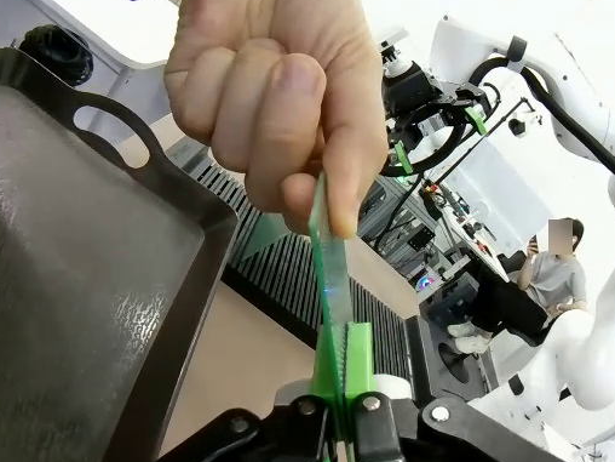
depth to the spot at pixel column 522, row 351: 337.6 centimetres
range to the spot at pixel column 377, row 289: 73.7 centimetres
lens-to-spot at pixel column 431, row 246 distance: 268.0 centimetres
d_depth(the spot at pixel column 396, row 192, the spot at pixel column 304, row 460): 226.1 centimetres
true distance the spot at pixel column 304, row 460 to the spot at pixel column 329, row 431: 1.7 centimetres
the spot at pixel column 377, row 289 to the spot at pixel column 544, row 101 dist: 41.5 centimetres
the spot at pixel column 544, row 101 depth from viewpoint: 59.4 centimetres
